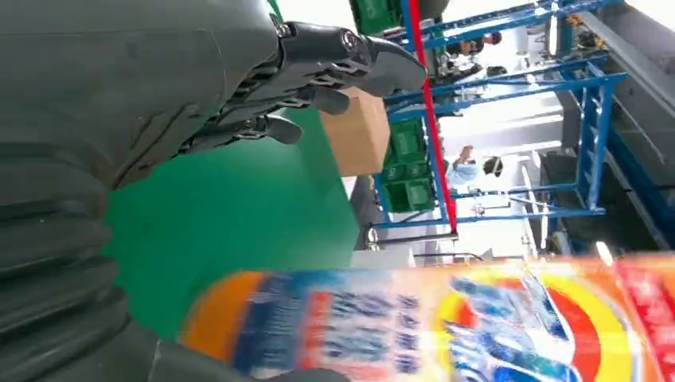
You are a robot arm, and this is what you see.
- What's the camera depth reading for point column 345, row 192? Use millimeters.
= 803
